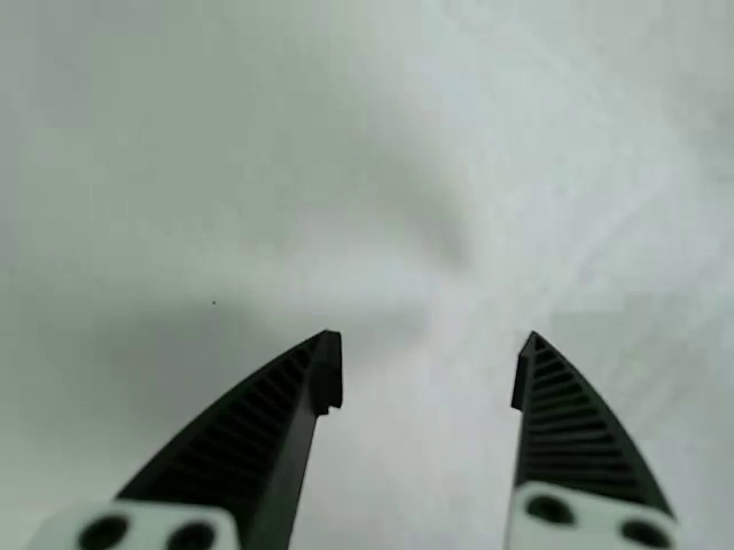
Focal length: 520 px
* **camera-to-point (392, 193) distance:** 147mm
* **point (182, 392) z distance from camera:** 164mm
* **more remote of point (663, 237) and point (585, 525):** Point (663, 237)
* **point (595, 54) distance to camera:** 136mm
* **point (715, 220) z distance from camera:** 143mm
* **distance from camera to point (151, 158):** 150mm
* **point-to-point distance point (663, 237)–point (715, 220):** 14mm
